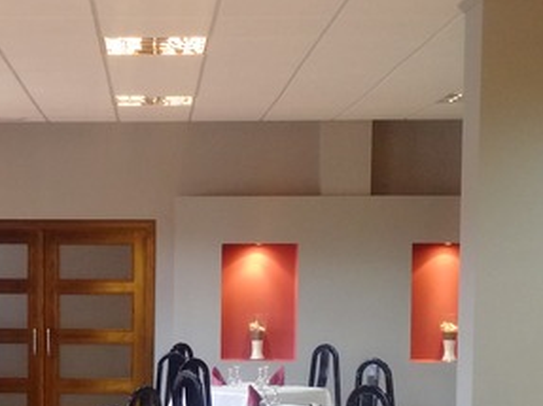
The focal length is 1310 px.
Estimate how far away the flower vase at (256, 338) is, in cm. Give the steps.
Endpoints: (257, 319), (257, 361)
True size ≈ 35.5 cm
Size in pixels = 361 - 319 = 42 px
Depth = focal length × true size / size in pixels = 1310 × 35.5 / 42 = 1107.3 cm
